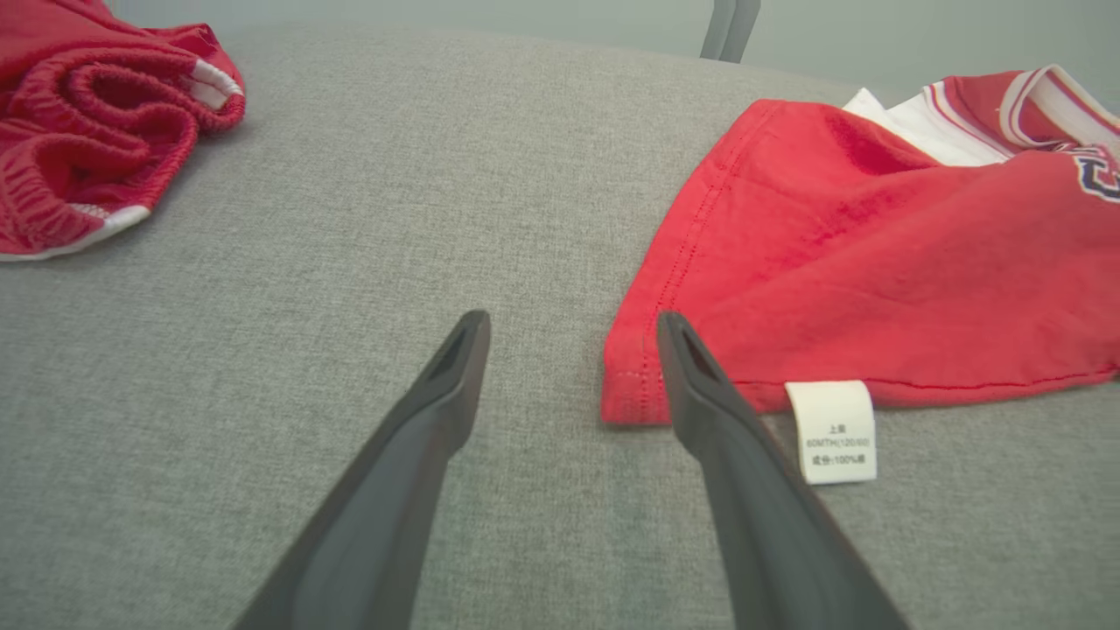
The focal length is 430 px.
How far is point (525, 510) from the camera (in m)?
0.120
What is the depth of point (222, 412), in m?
0.127
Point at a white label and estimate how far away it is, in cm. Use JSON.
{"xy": [832, 430], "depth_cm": 13.2}
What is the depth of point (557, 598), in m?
0.110
